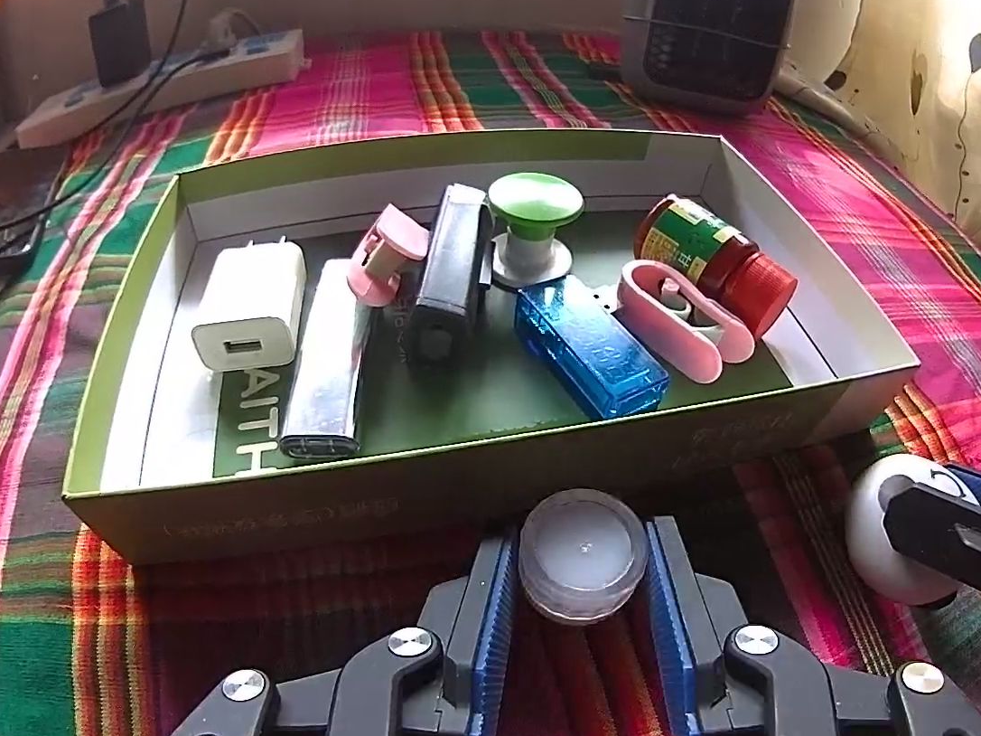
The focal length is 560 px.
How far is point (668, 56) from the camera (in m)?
0.329
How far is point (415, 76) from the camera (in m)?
0.340
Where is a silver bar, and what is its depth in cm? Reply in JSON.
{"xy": [329, 365], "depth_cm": 14.9}
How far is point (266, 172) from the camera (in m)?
0.181
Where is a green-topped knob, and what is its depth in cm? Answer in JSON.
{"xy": [534, 225], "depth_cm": 17.5}
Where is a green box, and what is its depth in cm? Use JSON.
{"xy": [433, 510], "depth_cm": 12.6}
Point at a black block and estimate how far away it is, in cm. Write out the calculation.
Location: (446, 284)
Edges: (423, 269), (476, 284)
Span in pixels = sqrt((476 - 423)^2 + (284 - 269)^2) = 55 px
Real span: about 1.6 cm
Distance from the camera = focal length * real span / span in pixels = 560 * 1.6 / 55 = 16.3 cm
